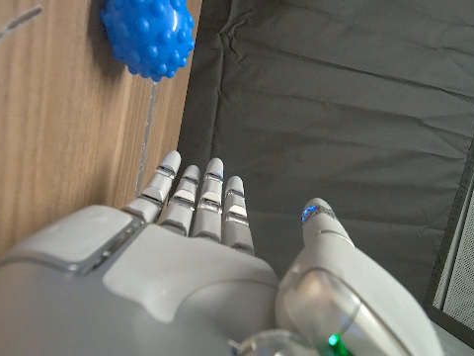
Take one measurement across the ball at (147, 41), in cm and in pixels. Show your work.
Actual size ≈ 5.6 cm
Edges: (110, 41), (194, 41)
Size in the image = 194 − 110 = 84 px
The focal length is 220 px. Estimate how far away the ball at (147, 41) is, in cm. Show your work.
Distance = focal length × actual size / size in the image = 220 × 5.6 / 84 = 14.7 cm
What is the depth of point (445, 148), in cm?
63.4
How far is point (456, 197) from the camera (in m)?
0.660
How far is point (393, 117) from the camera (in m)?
0.604
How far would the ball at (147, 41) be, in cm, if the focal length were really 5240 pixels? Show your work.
Distance = focal length × actual size / size in the image = 5240 × 5.6 / 84 = 349.3 cm
